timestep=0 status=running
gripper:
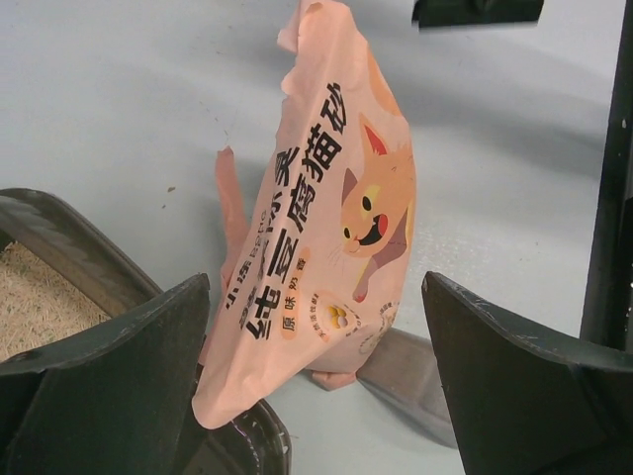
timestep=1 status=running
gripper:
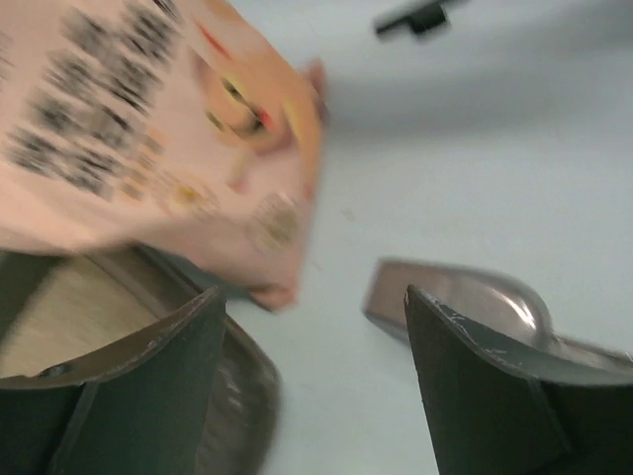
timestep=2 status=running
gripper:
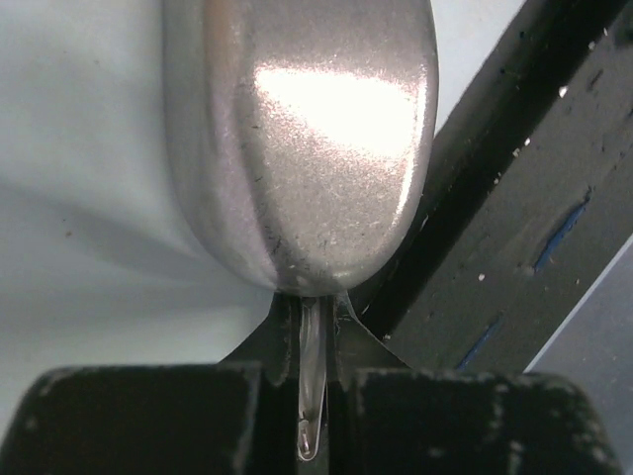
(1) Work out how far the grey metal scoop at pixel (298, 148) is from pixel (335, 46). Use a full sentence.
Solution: From the grey metal scoop at pixel (298, 148) to pixel (335, 46) it is 25mm.
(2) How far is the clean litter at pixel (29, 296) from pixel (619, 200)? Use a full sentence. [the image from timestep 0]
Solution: The distance separating the clean litter at pixel (29, 296) and pixel (619, 200) is roughly 607mm.
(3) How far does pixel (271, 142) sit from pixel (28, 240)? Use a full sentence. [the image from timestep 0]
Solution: The direct distance between pixel (28, 240) and pixel (271, 142) works out to 233mm.
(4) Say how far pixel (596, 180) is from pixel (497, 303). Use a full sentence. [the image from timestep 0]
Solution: The distance separating pixel (596, 180) and pixel (497, 303) is roughly 181mm.
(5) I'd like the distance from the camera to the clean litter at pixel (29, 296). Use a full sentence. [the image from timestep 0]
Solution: The camera is separated from the clean litter at pixel (29, 296) by 357mm.
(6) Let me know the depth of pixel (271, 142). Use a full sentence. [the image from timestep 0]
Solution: The range from the camera to pixel (271, 142) is 410mm.
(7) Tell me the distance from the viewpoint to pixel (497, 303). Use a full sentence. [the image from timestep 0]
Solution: Relative to the camera, pixel (497, 303) sits at a depth of 377mm.
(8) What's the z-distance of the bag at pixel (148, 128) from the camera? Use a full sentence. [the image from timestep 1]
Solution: The bag at pixel (148, 128) is at a depth of 245mm.
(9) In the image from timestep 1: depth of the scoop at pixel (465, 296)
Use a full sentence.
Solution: The scoop at pixel (465, 296) appears at a camera distance of 281mm.
